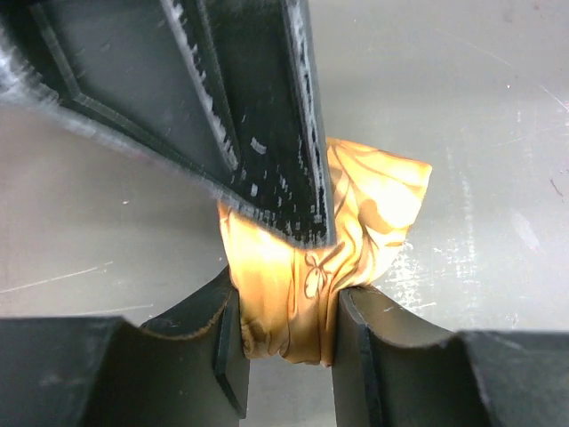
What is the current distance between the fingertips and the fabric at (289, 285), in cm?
4.2 centimeters
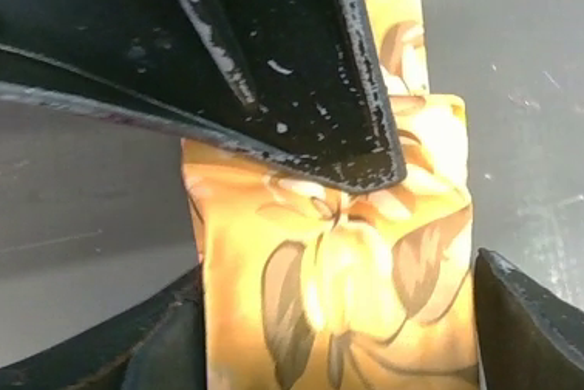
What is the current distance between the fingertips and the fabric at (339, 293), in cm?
3.4 centimeters
